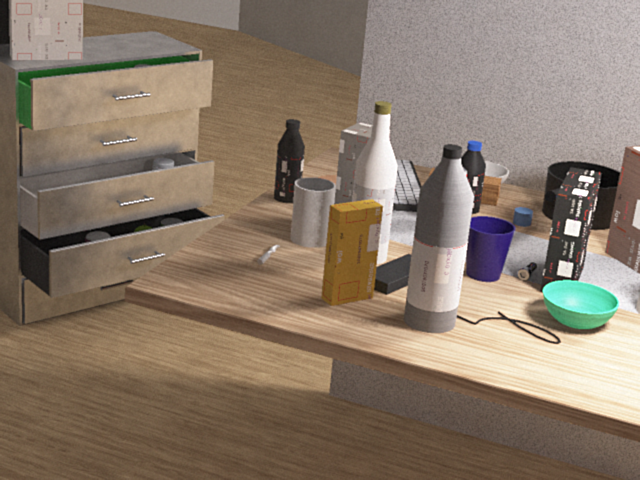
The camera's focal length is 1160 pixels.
The direct distance between the bowl at x=580, y=301 and the cup at x=487, y=247 works out to 0.2 m.
Between the box at x=571, y=226 and the cap at x=522, y=216, the one that lies farther from the camera is the cap.
The camera's distance to the cup at x=487, y=247 comes out to 2.1 m.
Seen from the camera, the bowl at x=580, y=301 lies at a depth of 2.1 m.
The spot at pixel x=413, y=147 has a depth from the camera of 2.9 m.
